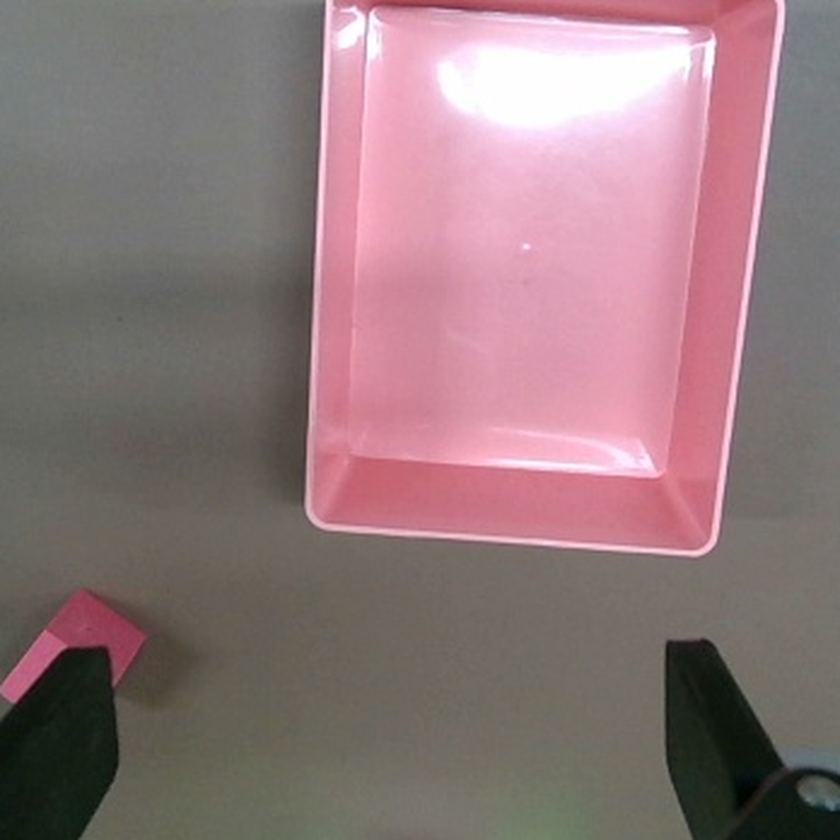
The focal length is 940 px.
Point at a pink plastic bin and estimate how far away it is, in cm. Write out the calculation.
Location: (546, 136)
Edges: (316, 241), (749, 271)
Size in the image = √((749 − 316)² + (271 − 241)²) = 434 px
Actual size ≈ 25.3 cm
Distance from the camera = focal length × actual size ÷ size in the image = 940 × 25.3 ÷ 434 = 54.8 cm
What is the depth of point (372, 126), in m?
0.600
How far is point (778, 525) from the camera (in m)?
0.646
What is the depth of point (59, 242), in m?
0.622
